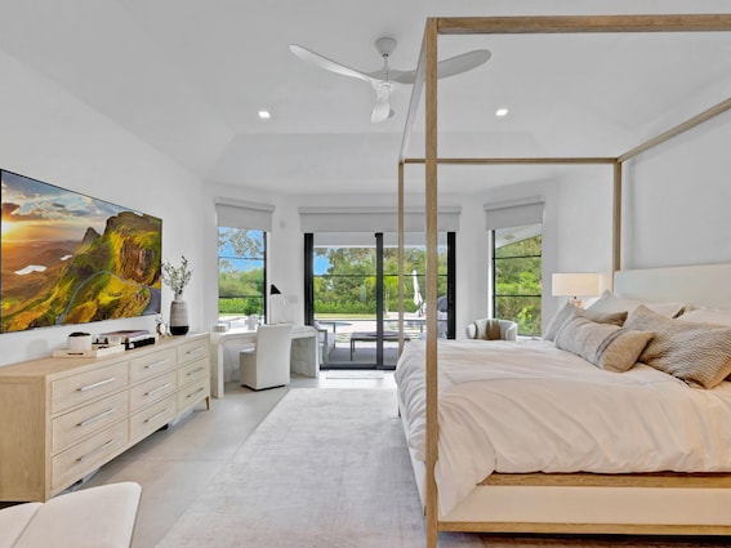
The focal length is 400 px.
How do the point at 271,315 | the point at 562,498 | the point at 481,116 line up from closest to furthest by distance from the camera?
the point at 562,498 → the point at 481,116 → the point at 271,315

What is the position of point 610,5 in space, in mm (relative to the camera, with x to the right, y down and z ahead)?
(1378, -1509, 2234)

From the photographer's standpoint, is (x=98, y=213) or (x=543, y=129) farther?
(x=543, y=129)

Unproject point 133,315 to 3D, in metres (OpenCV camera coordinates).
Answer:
(-1.96, 0.35, 3.41)

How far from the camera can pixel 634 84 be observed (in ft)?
9.96

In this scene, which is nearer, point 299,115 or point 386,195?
point 299,115

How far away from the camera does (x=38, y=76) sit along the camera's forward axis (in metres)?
2.55

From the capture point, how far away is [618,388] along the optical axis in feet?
6.01

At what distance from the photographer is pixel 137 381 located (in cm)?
279

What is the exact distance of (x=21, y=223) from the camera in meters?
2.34

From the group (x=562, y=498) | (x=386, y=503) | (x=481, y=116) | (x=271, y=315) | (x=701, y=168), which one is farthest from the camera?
(x=271, y=315)

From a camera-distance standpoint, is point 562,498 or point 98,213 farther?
point 98,213

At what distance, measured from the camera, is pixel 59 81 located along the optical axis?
269cm

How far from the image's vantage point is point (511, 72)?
3.09 m

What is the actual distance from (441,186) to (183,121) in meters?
3.18

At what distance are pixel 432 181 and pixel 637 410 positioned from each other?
4.45ft

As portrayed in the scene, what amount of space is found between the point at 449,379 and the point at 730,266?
1.93 m

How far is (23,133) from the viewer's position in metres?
2.46

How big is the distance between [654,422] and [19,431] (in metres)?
3.04

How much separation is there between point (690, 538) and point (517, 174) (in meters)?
3.93

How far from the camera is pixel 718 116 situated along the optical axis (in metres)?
2.61

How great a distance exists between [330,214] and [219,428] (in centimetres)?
322

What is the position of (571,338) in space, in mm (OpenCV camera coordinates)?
(1442, 450, 2779)
